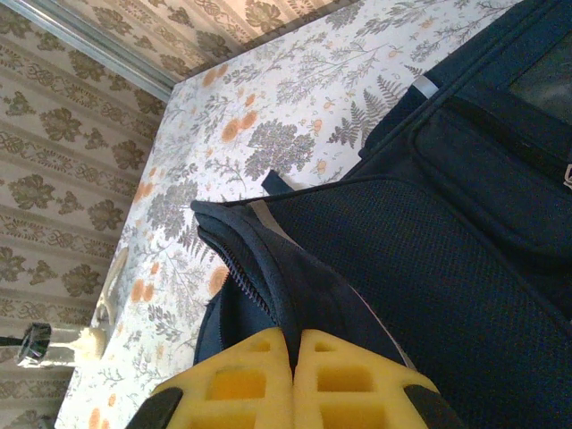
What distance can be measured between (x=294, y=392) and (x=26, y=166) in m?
0.764

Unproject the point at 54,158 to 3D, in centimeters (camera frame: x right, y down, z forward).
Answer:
(-45.5, -10.8, 67.0)

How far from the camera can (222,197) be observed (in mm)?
499

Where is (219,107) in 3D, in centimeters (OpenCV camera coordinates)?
(-11.8, -18.1, 59.3)

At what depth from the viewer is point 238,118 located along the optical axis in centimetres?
54.0

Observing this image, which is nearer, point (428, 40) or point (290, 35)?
point (428, 40)

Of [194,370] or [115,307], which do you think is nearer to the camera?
[194,370]

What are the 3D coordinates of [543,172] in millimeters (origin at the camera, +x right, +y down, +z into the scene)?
(123, -20, 167)

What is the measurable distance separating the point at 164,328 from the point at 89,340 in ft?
0.631

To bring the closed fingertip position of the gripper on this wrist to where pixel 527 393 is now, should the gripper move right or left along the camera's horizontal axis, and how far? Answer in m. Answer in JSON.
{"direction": "right", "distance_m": 0.090}

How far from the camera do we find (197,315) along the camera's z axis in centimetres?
45.0

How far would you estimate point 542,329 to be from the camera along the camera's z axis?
14.3 cm

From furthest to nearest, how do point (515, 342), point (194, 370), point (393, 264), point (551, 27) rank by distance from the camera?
1. point (551, 27)
2. point (393, 264)
3. point (515, 342)
4. point (194, 370)

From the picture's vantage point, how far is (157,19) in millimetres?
615

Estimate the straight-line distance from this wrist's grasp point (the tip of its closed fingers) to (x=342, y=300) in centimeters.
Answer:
3.6

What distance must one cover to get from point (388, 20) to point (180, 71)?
51.0 cm

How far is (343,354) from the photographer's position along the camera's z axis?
0.245 feet

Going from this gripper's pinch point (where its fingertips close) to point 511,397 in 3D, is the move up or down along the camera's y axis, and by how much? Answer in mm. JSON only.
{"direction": "down", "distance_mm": 36}

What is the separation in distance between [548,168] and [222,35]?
59.0 cm

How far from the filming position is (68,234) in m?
0.691

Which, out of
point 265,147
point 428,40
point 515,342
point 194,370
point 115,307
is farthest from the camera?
point 115,307

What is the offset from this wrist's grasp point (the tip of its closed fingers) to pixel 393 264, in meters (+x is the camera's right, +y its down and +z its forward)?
(0.050, -0.011, 0.078)

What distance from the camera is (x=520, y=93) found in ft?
0.654

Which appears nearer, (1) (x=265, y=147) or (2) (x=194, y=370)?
(2) (x=194, y=370)

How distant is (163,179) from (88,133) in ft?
0.702

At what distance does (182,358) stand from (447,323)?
0.379 m

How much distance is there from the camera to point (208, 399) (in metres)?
0.061
